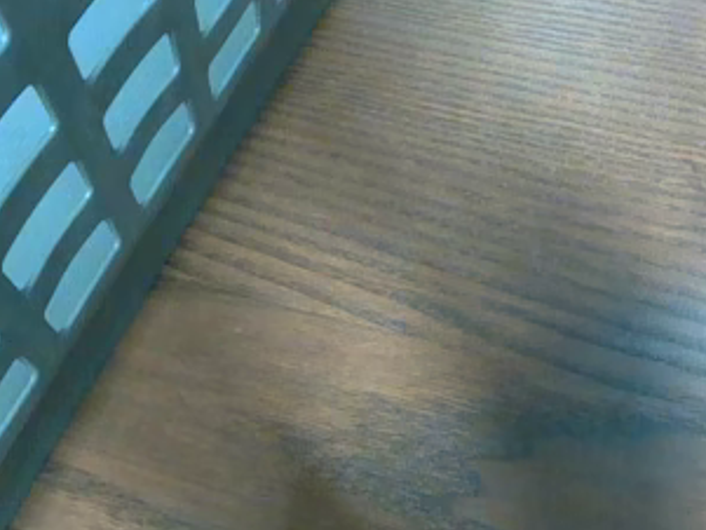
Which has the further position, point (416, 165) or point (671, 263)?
point (416, 165)

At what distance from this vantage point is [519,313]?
0.683 ft

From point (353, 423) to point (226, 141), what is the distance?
0.314ft

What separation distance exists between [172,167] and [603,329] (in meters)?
0.125

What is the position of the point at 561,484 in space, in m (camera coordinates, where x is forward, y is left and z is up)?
(0.185, -0.051, -0.054)

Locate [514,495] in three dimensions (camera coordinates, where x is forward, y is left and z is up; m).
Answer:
(0.185, -0.040, -0.057)

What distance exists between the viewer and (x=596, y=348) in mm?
202

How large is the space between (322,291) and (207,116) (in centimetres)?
5.9

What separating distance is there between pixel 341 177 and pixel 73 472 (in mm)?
114

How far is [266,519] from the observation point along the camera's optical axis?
0.609 feet

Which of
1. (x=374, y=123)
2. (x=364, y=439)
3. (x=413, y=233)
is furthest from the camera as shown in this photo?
(x=374, y=123)

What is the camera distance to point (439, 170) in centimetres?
23.3

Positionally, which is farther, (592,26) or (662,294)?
(592,26)

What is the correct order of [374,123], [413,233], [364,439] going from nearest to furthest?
[364,439], [413,233], [374,123]

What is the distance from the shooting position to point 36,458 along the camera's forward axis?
192mm

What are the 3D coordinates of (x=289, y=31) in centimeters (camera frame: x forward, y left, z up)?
(25.2, 2.1, 7.5)

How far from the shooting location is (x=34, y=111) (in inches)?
8.64

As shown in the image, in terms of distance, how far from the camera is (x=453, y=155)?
235 mm

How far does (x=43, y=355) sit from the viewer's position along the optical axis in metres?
0.179

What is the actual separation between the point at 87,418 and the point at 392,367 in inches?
3.28

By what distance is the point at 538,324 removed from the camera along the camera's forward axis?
0.206 m

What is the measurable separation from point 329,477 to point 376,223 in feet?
0.248
